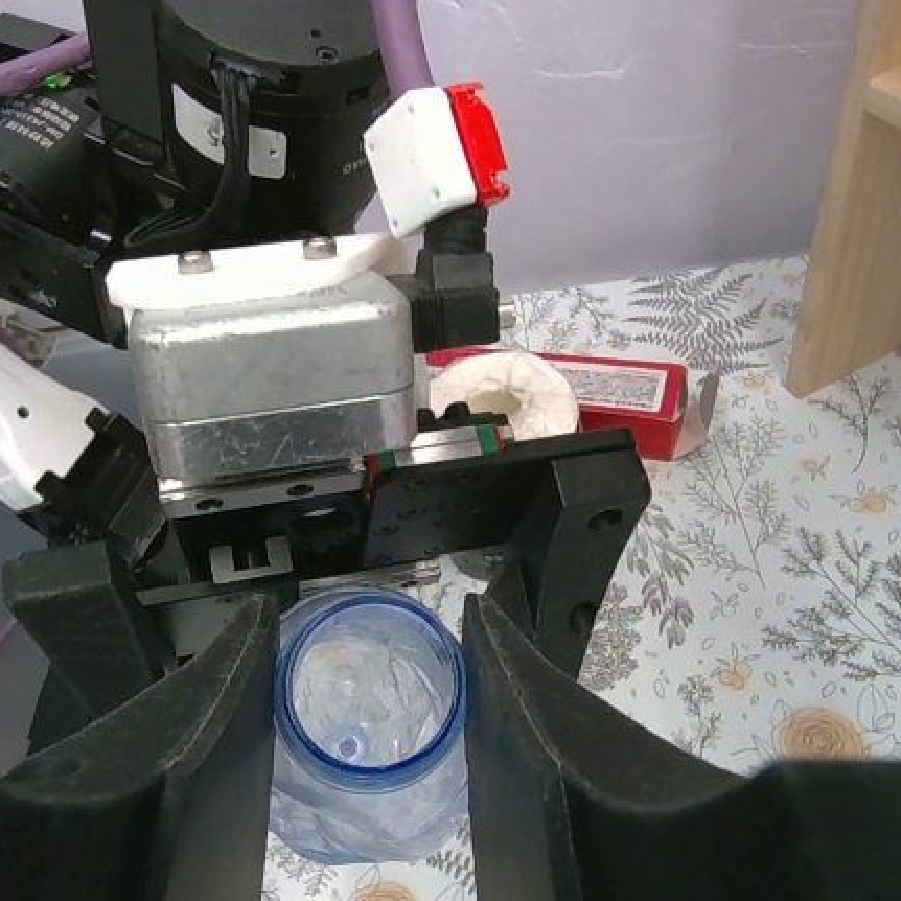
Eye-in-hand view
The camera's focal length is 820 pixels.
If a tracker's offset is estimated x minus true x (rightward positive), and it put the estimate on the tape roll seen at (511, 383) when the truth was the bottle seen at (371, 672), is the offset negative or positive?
positive
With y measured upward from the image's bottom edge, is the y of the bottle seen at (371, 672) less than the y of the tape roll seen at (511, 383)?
yes
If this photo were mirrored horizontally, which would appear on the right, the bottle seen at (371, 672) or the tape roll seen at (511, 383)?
the bottle
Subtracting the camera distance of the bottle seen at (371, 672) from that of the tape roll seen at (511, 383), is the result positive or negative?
positive
